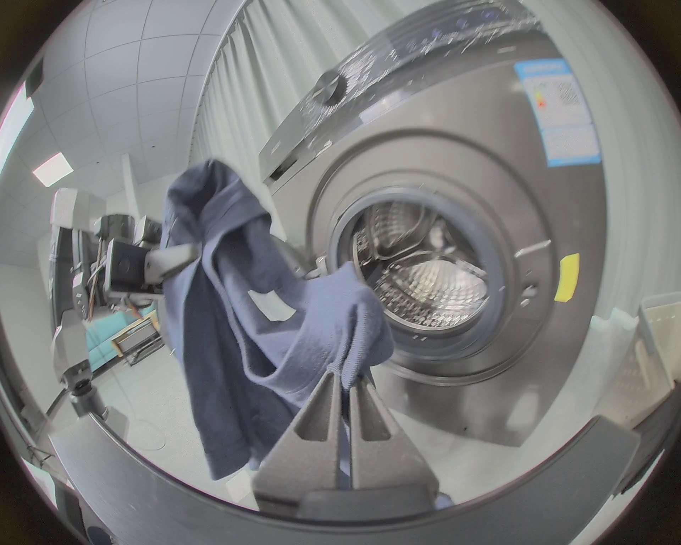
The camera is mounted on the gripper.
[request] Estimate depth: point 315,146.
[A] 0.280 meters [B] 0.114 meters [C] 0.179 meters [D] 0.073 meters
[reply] A
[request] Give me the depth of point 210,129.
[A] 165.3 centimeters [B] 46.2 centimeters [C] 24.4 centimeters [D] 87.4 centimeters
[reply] A
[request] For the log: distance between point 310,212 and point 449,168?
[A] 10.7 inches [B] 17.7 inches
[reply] A
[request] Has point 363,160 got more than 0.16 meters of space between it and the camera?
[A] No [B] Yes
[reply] B
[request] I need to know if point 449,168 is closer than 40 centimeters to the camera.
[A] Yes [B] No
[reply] A
